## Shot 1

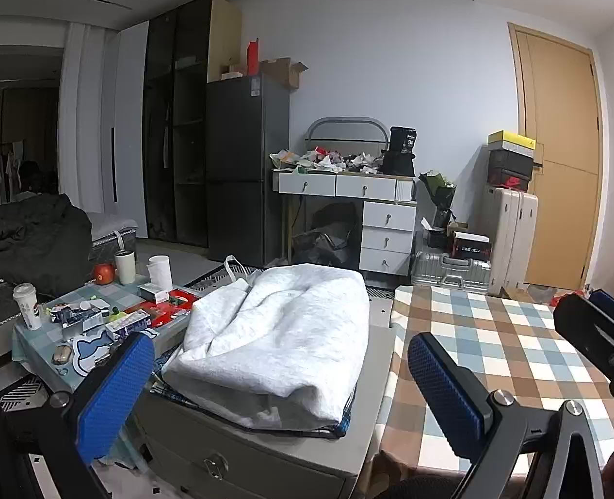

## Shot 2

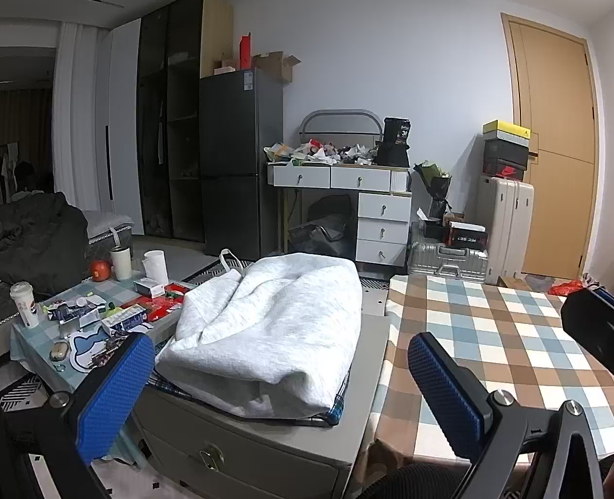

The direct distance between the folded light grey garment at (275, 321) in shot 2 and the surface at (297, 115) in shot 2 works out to 214.3 centimetres.
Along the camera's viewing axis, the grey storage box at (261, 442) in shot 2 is 24.8 centimetres out.
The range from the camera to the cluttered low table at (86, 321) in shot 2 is 51.7 centimetres.
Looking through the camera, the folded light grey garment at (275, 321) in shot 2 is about 29.8 centimetres away.
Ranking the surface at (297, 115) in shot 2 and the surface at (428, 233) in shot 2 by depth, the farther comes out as the surface at (297, 115) in shot 2.
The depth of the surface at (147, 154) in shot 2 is 218.5 centimetres.
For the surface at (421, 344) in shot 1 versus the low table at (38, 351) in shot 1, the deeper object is the low table at (38, 351) in shot 1.
